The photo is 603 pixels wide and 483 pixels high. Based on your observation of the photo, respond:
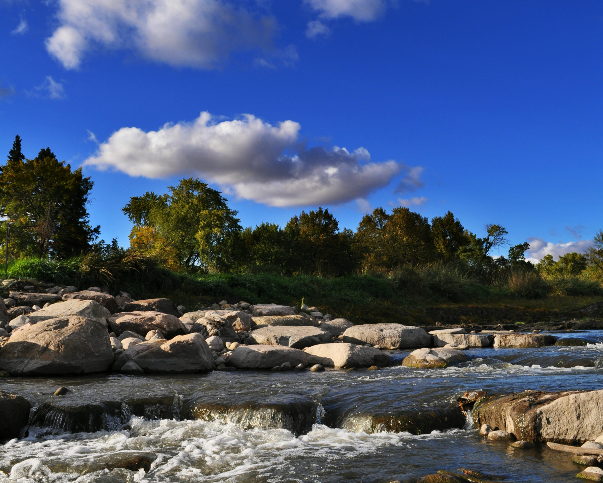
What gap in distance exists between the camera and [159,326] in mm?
10461

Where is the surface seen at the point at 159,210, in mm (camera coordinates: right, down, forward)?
(-10451, -2296, 34281)

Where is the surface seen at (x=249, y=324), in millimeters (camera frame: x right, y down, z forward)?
(-1355, 2160, 12078)

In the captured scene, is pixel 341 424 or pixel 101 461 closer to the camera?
pixel 101 461

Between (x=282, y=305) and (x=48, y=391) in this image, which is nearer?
(x=48, y=391)

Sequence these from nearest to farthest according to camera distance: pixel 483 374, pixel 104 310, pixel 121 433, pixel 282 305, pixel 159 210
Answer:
pixel 121 433
pixel 483 374
pixel 104 310
pixel 282 305
pixel 159 210

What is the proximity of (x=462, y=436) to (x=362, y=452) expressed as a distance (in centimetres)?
124

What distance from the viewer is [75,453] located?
4.73m

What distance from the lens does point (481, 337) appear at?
40.7 feet

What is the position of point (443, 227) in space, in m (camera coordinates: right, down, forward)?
(14.28, -1.42, 46.94)

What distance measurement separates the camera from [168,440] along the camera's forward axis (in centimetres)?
508

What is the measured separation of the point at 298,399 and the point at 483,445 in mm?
2302

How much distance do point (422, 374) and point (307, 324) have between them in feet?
18.7

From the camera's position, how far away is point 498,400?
17.7ft

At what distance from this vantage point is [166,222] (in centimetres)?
3269

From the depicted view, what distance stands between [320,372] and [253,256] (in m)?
28.8

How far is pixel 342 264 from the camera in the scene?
39.3 meters

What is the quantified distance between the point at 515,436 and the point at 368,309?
14774 millimetres

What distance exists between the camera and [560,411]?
468cm

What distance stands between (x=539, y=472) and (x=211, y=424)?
3.50 metres

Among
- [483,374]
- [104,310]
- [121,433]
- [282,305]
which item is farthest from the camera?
[282,305]

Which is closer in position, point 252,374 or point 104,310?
point 252,374

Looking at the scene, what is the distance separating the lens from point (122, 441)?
16.7 ft
